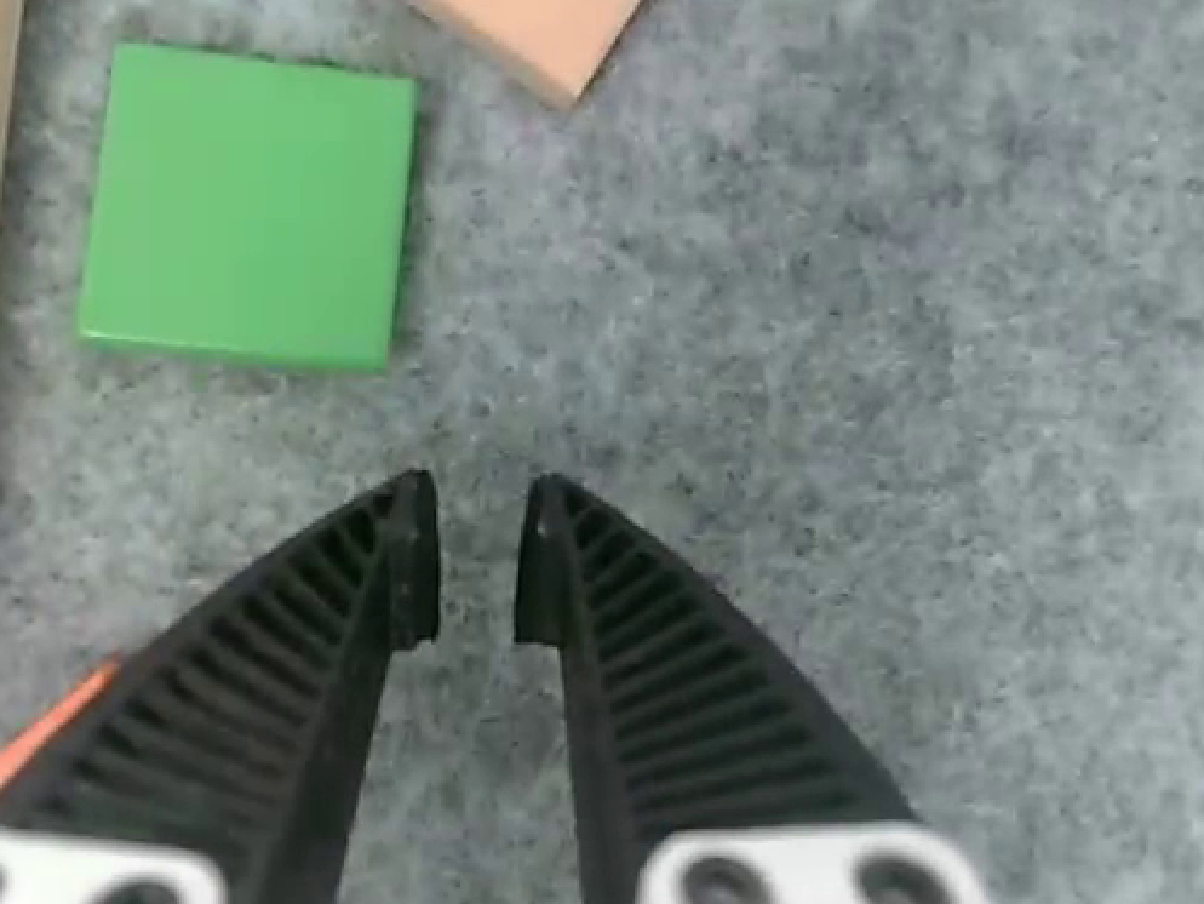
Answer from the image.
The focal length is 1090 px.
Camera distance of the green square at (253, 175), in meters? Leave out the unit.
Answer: 0.123
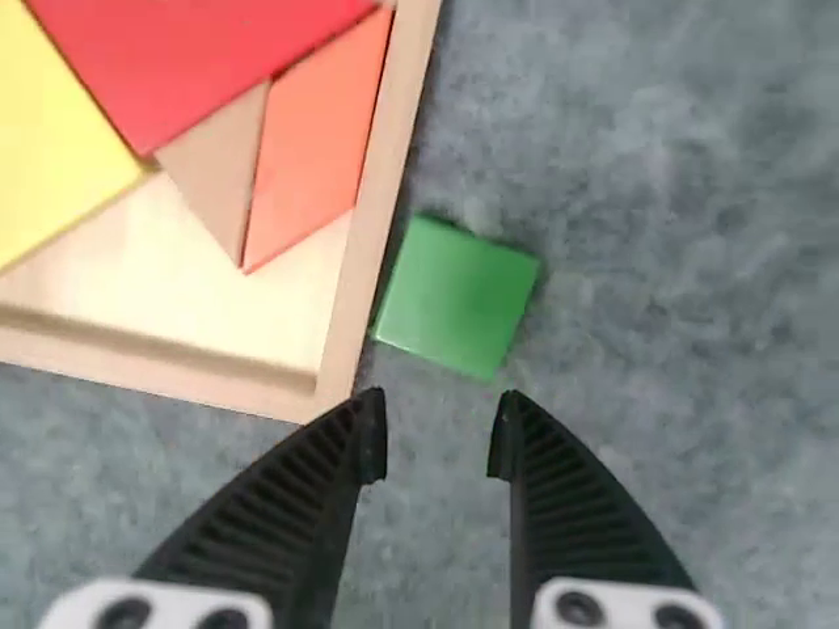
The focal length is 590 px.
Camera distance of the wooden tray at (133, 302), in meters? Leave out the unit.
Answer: 0.158
